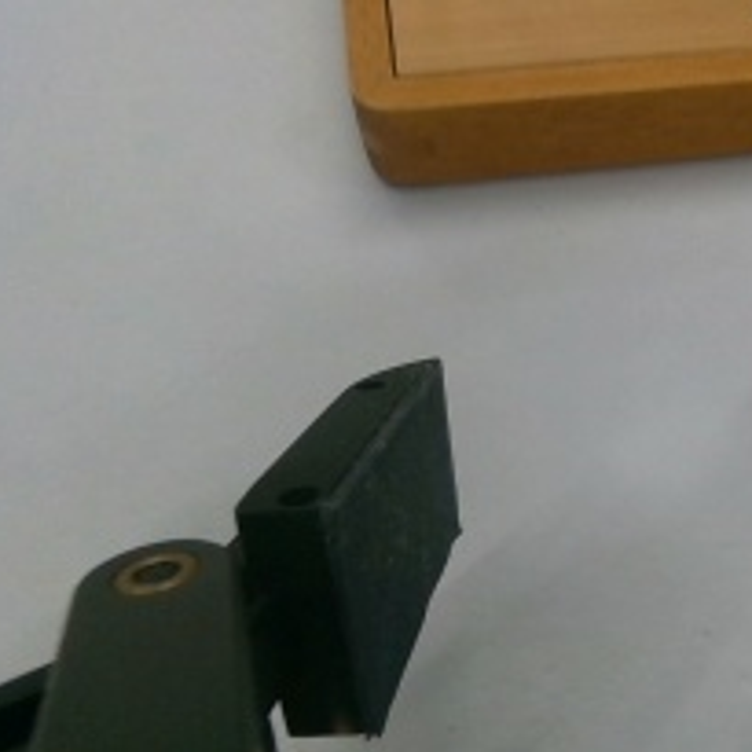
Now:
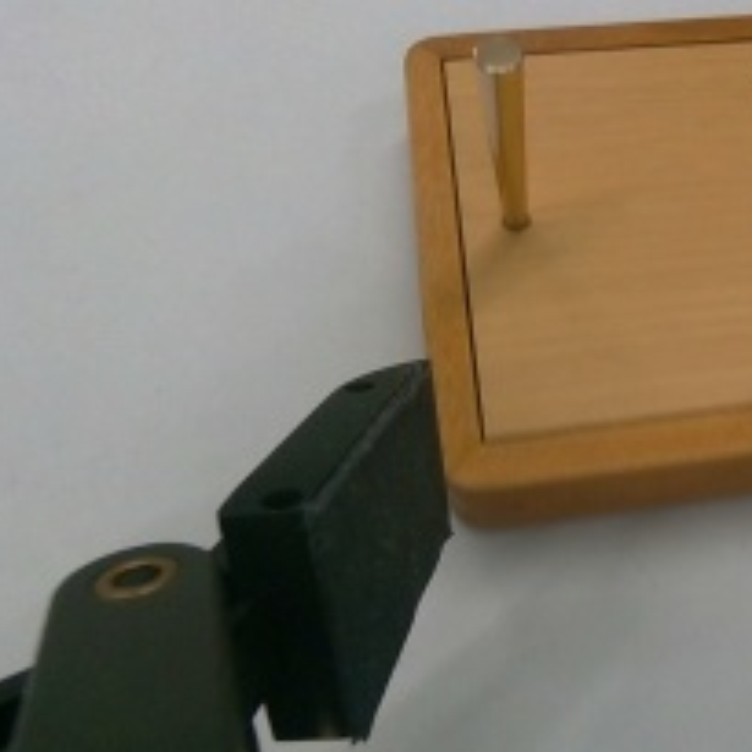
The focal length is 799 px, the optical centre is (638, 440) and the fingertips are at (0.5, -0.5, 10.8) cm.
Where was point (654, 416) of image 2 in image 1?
[555, 63]
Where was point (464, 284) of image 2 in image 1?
out of view
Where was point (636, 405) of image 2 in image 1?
[538, 55]
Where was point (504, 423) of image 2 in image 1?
[415, 64]
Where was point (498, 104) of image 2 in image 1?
out of view
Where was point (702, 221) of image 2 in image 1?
out of view
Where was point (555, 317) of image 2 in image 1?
out of view
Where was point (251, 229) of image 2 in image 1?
out of view
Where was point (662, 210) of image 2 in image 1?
out of view
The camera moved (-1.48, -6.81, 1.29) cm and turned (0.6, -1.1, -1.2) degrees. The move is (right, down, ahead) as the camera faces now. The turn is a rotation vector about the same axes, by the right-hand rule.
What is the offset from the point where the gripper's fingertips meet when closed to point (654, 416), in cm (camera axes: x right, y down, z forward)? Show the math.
Same point in image 1: (555, 63)
Lens distortion: small
With the camera's turn undone = (555, 63) rotated by (-0.6, 1.1, 1.2) degrees = (579, 72)
Disparity in y = 72 - 416 = -344 px
Pixels from centre = 72 - 440 = -368 px
Depth = (focal length * move down - pixels from centre * move ahead) / disparity = (799 * (-6.81) - (-368) * 1.29) / (-344) = (-5441.19 - (-474.72)) / (-344) = -4966.47 / (-344) = 14.4 cm
Right of the camera = (x - centre x) * depth / focal length = (654 - 638) * 14.4 / 799 = 0.3 cm
Down from the camera = (y - centre y) * depth / focal length = (416 - 440) * 14.4 / 799 = -0.4 cm
Offset = (right, down, depth) - fingertips = (0.3, -0.4, 14.4) - (0.5, -0.5, 10.8) = (-0.2, 0.1, 3.6) cm
Between the fingers? no
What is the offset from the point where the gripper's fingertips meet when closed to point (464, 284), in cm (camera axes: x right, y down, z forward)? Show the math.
Same point in image 1: out of view, so can't triangulate
Estimated depth ~ 15.5 cm
Right of the camera = (x - centre x) * depth / focal length = (464 - 638) * 15.5 / 799 = -3.4 cm
Down from the camera = (y - centre y) * depth / focal length = (284 - 440) * 15.5 / 799 = -3.0 cm
Offset = (right, down, depth) - fingertips = (-3.4, -3.0, 15.5) - (0.5, -0.5, 10.8) = (-3.9, -2.5, 4.7) cm
Between the fingers? no
